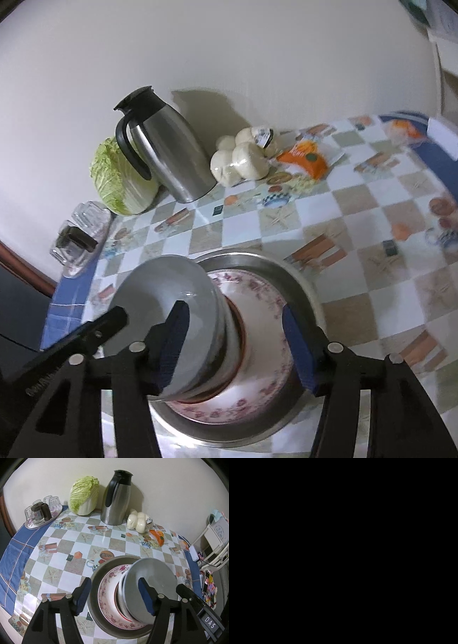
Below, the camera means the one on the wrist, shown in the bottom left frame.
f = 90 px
Which would the camera see as farther away: the surface at column 147, row 563 or the orange packet at column 158, row 538? -> orange packet at column 158, row 538
distance from camera to the wide metal dish at column 100, row 570, in centimeters? Just the number. -> 22.1
Please verify whether the lens is less than 20cm from the cabbage at column 84, row 496. Return a boolean. -> False
depth of the grey bowl at column 154, row 572
Use centimeters. Just the number. -> 14.7
whats closer to the camera the floral plate at column 105, row 586 or the surface at column 111, row 550 -> floral plate at column 105, row 586
What's the distance from my viewpoint to the steel jug at column 115, row 500, in centimeters? Just the number. -> 32.2
the depth at the surface at column 100, row 619, in centimeters? Just the number. -> 15.1
